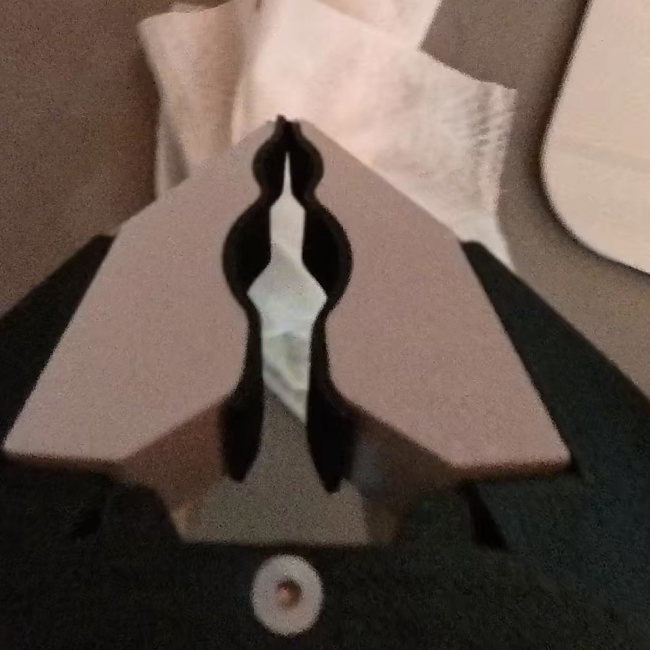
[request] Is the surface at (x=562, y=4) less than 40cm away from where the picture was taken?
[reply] Yes.
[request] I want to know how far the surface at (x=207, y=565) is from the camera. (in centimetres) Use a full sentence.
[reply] From the lens, the surface at (x=207, y=565) is about 5.8cm away.
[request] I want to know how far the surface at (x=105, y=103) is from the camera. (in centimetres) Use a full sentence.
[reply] The range from the camera to the surface at (x=105, y=103) is 17.5cm.
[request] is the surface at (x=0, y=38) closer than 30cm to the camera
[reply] Yes.
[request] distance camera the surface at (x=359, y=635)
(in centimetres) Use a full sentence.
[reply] The camera sees the surface at (x=359, y=635) at a depth of 5.5cm.
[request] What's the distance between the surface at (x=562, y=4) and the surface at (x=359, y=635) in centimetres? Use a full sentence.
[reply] The segment joining the surface at (x=562, y=4) and the surface at (x=359, y=635) has a length of 20.4cm.
